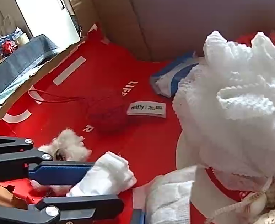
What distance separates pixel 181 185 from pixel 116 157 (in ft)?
0.21

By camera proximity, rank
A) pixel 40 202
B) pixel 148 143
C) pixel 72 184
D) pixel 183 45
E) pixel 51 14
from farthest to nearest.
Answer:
pixel 51 14 → pixel 183 45 → pixel 148 143 → pixel 72 184 → pixel 40 202

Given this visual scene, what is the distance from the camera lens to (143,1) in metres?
0.26

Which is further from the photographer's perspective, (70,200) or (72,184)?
(72,184)

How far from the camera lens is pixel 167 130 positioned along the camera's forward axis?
188 millimetres

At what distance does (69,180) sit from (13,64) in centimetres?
132.3

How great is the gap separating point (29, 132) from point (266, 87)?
0.789 feet

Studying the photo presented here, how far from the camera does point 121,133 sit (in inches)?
8.08

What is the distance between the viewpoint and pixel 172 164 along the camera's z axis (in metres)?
0.16

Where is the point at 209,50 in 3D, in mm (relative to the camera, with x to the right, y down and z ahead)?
(44, -40, 129)

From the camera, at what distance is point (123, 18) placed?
11.44 inches

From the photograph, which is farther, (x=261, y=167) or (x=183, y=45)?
(x=183, y=45)

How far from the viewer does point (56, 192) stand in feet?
0.54

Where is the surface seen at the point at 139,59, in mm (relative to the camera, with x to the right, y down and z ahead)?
(3, -80, 328)

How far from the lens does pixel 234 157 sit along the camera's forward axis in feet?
0.36

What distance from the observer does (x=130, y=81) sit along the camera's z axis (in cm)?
29.0

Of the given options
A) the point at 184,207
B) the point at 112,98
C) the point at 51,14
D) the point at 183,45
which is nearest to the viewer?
the point at 184,207

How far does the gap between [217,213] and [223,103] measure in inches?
2.54

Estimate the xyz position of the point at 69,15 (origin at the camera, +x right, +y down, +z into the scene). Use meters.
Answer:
(-0.553, -0.815, 1.615)

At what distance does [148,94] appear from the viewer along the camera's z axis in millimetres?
247

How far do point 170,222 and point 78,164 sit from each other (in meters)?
0.09

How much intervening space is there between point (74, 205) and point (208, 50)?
0.12 m

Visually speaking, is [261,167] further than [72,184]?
No
